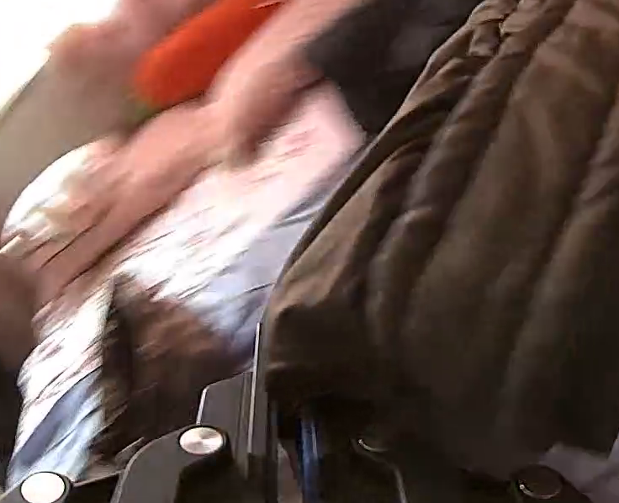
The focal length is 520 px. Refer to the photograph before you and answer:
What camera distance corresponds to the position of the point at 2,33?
116.4 cm

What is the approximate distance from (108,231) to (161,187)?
0.184 m

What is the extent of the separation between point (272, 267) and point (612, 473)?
1.745 ft

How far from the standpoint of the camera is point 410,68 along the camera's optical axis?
450 millimetres

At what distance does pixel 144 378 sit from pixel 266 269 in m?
0.234

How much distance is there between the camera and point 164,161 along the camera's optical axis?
1.185m

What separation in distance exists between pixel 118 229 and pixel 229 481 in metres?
1.231

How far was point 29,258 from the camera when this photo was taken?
4.262ft

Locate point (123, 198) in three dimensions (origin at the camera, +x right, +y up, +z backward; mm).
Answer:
(-454, 124, -1201)

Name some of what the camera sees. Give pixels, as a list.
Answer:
- jacket [516, 198]

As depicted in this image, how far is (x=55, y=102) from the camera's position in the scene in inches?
54.37

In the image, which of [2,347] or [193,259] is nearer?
[193,259]

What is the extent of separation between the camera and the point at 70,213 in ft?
3.913

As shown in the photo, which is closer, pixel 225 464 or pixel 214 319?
pixel 225 464

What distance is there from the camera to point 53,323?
1.213m

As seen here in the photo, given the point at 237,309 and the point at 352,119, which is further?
the point at 237,309

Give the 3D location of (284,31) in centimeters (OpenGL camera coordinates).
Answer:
(-5.4, 49.1, -108.5)

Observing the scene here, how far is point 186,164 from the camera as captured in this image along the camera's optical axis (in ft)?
3.835
